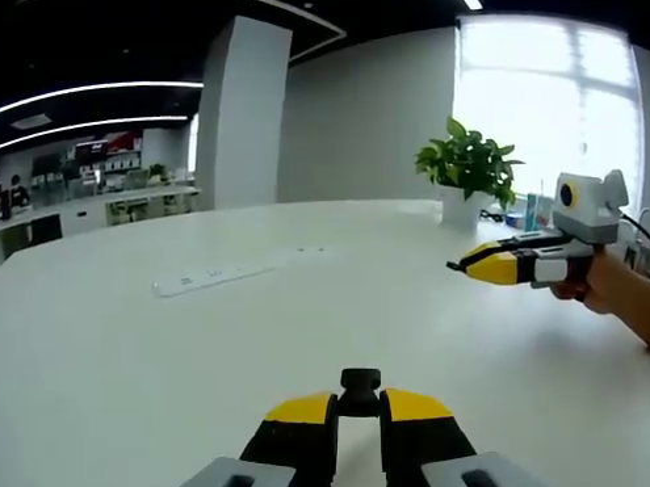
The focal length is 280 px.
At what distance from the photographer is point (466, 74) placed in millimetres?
1969

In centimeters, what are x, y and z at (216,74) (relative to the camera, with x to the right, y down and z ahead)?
(-112.5, -170.4, 227.3)

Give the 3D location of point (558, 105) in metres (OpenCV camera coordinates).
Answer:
(1.818, -1.178, 1.438)

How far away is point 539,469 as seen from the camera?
0.08 meters

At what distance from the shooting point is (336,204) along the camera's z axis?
1.14m

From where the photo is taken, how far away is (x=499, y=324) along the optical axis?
0.25 m

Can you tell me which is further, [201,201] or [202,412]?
[201,201]

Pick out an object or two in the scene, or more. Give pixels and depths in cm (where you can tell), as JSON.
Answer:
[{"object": "buckle", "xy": [360, 389], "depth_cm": 12.1}, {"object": "long flush socket panel", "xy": [214, 277], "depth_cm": 35.0}, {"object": "white table", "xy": [116, 366]}, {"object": "potted plant", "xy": [470, 166], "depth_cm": 75.1}, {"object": "bottle", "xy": [532, 211], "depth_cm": 64.2}]

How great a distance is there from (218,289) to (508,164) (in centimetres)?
90.5

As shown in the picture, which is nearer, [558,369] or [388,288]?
[558,369]

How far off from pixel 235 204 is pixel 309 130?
4.608ft

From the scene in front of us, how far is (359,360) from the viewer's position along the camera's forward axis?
204mm

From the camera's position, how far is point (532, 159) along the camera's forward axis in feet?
5.63

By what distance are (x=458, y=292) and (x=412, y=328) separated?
0.13 metres

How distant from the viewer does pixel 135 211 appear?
3.39 metres

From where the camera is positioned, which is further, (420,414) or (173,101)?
(173,101)

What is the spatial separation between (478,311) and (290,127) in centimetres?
373.7

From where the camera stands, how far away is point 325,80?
3.02 m
